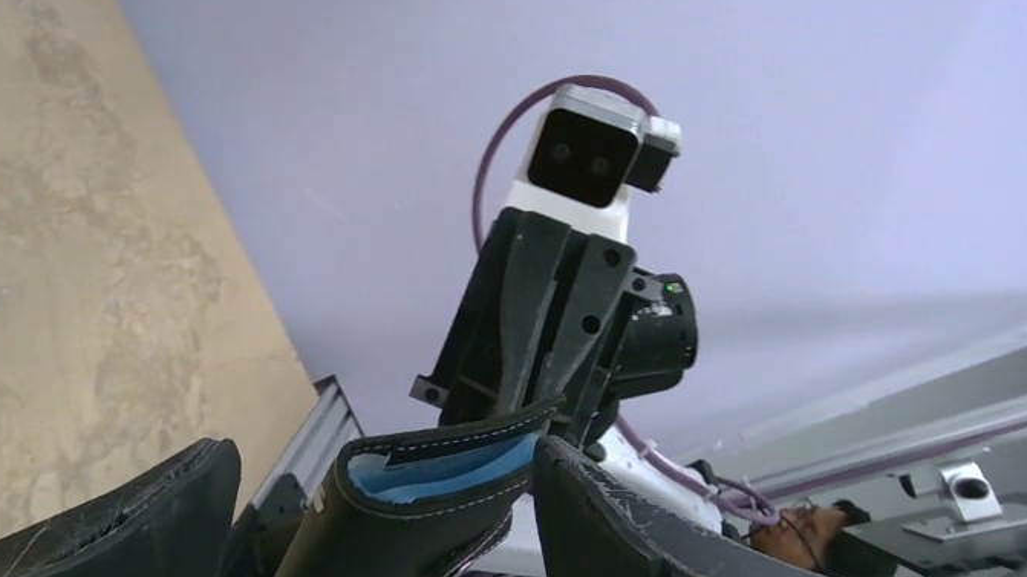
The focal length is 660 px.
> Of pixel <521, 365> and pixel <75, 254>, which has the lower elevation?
Pixel <75, 254>
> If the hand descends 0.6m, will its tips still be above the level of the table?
No
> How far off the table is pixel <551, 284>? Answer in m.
0.324m
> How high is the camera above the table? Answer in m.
0.338m
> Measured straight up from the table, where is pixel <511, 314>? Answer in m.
0.306m
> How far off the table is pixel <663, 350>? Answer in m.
0.361m
